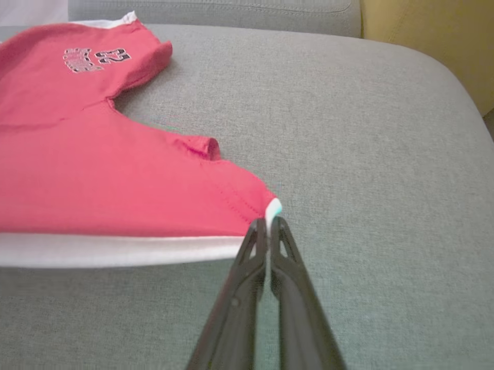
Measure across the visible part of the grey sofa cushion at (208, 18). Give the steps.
Physical size ≈ 53.5 cm
Endpoints: (69, 18), (360, 18)
Size in pixels = 360 − 69 = 291 px
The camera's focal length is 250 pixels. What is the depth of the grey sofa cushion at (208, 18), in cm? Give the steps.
Depth = focal length × physical size ÷ size in pixels = 250 × 53.5 ÷ 291 = 46.0 cm
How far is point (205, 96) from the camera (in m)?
0.25
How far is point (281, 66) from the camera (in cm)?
28.7
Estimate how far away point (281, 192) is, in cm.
21.0
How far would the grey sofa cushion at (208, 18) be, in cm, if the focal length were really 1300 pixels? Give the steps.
Depth = focal length × physical size ÷ size in pixels = 1300 × 53.5 ÷ 291 = 239.0 cm
